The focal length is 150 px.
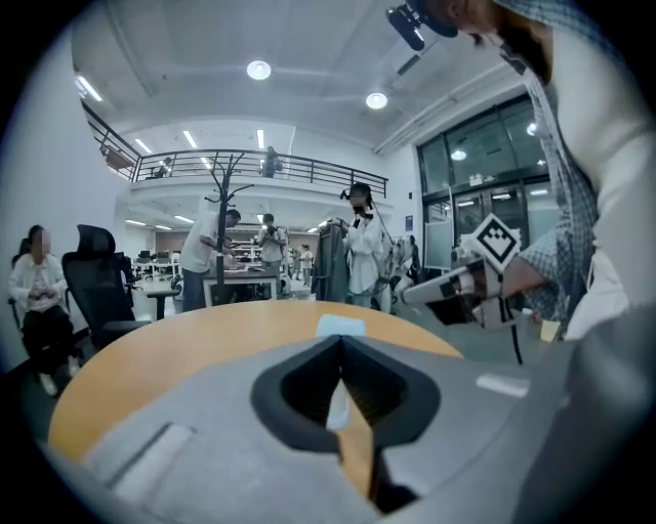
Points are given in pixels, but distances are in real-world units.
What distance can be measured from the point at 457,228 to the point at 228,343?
13.398 feet

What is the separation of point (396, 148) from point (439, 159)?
4.716 ft

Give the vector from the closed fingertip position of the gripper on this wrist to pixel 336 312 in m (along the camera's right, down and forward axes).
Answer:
(0.011, 0.169, 0.521)

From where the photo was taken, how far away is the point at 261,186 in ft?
9.59

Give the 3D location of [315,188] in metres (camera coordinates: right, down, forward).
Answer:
(-0.389, -1.627, 3.301)

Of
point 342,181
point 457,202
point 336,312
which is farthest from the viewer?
point 342,181

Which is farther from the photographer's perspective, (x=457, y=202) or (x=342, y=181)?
(x=342, y=181)

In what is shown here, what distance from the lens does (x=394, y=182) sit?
422.6cm

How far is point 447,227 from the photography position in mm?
3121

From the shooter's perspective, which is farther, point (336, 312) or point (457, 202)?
point (457, 202)

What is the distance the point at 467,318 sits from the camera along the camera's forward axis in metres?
0.18

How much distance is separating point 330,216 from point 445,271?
3.50 meters

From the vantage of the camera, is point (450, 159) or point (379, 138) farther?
point (379, 138)

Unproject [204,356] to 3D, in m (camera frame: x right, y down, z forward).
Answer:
(-0.307, 0.233, 0.270)

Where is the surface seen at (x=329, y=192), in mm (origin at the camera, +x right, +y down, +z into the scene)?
(-65, -1587, 3446)

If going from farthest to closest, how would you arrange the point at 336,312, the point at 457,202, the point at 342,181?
the point at 342,181
the point at 457,202
the point at 336,312

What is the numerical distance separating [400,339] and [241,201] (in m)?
3.93

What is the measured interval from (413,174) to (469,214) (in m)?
1.82

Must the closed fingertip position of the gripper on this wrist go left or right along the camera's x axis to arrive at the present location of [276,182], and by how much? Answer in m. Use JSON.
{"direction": "left", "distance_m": 1.197}

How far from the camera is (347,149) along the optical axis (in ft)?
12.96

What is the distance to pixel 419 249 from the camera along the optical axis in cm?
365.4

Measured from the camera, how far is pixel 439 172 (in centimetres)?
317.9

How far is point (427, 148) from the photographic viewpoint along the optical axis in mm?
3358

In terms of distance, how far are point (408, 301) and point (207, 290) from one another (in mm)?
1658

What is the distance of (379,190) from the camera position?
4398 millimetres

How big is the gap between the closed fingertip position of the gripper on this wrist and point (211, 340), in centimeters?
45.9

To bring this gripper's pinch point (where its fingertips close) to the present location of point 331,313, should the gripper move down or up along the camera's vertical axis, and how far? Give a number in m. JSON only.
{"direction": "down", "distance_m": 0.168}
